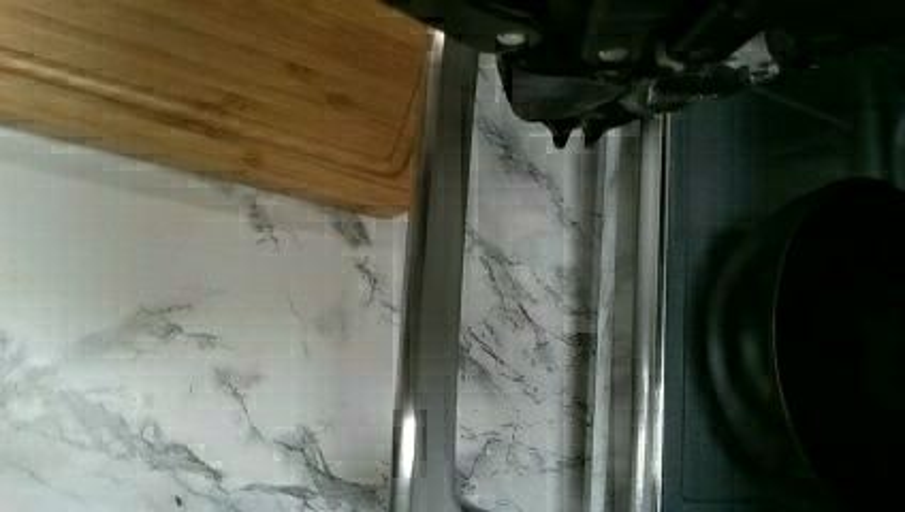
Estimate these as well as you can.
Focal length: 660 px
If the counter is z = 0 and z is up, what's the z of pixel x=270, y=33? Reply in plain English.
Measured up from the counter, pixel x=270, y=33 is at 0.8 in.

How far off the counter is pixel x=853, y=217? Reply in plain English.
Pixel x=853, y=217 is 3.8 in above the counter.

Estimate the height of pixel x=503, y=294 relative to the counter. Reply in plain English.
Relative to the counter, the height of pixel x=503, y=294 is 0.0 in.

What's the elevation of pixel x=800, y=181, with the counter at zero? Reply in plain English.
Relative to the counter, the height of pixel x=800, y=181 is 1.3 in.

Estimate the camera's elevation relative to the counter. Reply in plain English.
The camera is 11.6 in above the counter.

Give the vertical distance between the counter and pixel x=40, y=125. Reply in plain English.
Relative to the counter, the height of pixel x=40, y=125 is 0.6 in.

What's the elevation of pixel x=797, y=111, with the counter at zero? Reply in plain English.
Relative to the counter, the height of pixel x=797, y=111 is 1.3 in.

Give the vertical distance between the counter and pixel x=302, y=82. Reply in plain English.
Relative to the counter, the height of pixel x=302, y=82 is 0.8 in.

